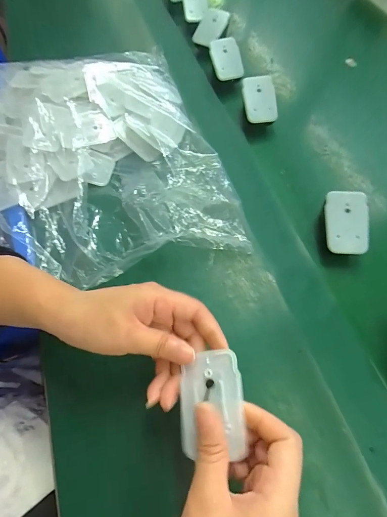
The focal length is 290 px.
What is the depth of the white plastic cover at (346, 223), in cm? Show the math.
Opposite edges: (346, 191), (346, 254)
Real span ≈ 6.7 cm
Span in pixels = 254 − 191 = 63 px
Depth = focal length × real span ÷ span in pixels = 290 × 6.7 ÷ 63 = 30.8 cm
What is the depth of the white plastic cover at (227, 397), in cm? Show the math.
Opposite edges: (223, 349), (231, 462)
Real span ≈ 8.0 cm
Span in pixels = √((231 − 223)² + (462 − 349)²) = 113 px
Depth = focal length × real span ÷ span in pixels = 290 × 8.0 ÷ 113 = 20.5 cm
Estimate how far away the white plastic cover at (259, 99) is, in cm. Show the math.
Opposite edges: (260, 75), (260, 123)
Real span ≈ 6.5 cm
Span in pixels = 123 − 75 = 48 px
Depth = focal length × real span ÷ span in pixels = 290 × 6.5 ÷ 48 = 39.3 cm
